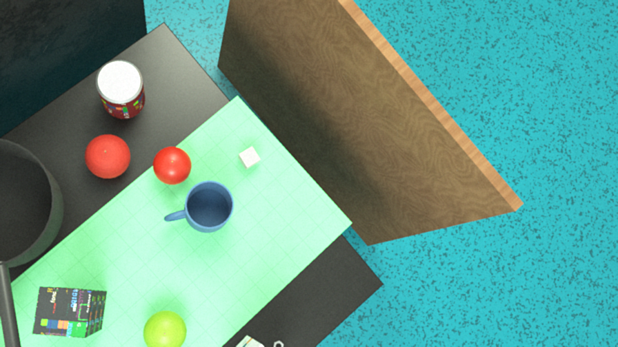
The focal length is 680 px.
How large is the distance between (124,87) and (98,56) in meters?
0.329

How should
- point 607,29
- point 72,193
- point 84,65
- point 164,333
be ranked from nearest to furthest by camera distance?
point 164,333, point 72,193, point 84,65, point 607,29

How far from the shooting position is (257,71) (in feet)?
5.362

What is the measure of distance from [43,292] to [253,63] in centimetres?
84.0

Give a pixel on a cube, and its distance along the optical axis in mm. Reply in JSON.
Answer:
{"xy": [248, 158], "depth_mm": 1214}

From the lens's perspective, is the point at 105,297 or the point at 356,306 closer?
the point at 105,297

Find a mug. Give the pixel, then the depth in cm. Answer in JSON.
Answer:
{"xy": [205, 207], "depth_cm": 120.9}

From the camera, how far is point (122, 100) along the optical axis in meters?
1.107

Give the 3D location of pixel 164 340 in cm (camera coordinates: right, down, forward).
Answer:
(-23.2, 26.9, 110.0)

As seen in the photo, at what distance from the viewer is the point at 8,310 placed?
100.7cm

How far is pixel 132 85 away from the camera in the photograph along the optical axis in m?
1.114

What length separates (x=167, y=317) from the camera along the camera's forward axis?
1.113 metres

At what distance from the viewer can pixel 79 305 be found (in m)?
0.939

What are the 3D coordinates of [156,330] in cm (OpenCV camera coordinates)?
(-24.6, 25.4, 110.1)

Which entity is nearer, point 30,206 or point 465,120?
point 30,206

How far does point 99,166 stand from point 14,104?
0.984ft

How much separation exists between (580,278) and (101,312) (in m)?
1.436

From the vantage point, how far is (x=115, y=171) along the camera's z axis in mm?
1143

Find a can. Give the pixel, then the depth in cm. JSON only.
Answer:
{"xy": [121, 89], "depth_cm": 111.0}

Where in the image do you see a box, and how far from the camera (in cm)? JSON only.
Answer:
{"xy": [69, 312], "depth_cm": 93.5}

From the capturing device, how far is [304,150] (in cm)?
176.2
